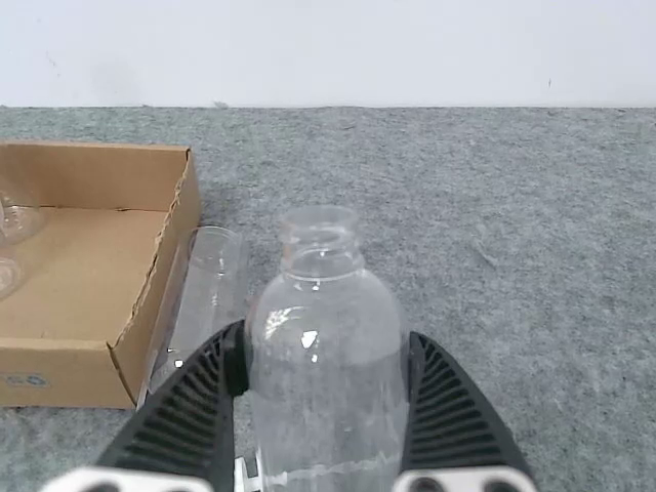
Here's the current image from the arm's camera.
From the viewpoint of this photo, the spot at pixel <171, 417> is 0.089 m away.
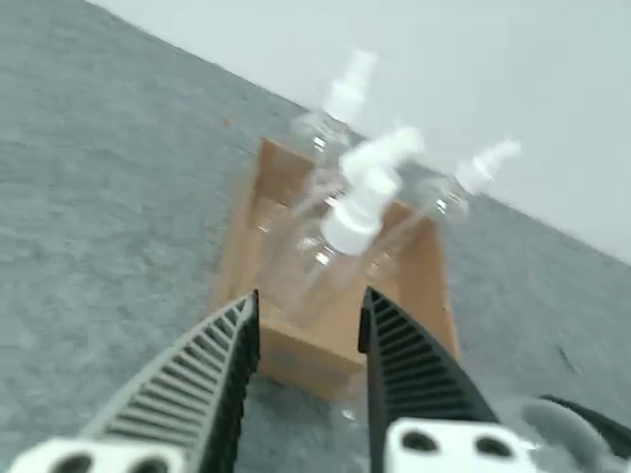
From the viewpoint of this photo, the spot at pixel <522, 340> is 0.387 m away.
